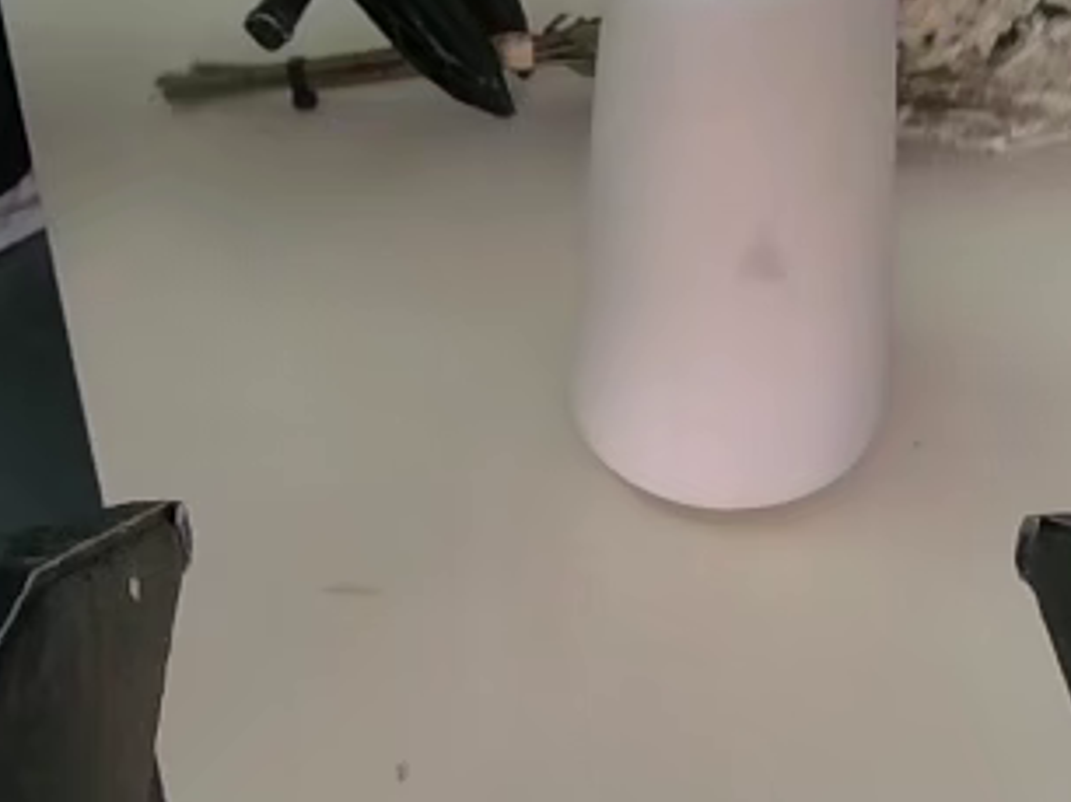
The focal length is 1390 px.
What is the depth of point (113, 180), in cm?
47.0
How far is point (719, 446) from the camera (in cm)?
33.0
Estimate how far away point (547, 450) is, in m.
0.372
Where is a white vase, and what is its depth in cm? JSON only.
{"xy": [743, 99], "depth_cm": 27.3}
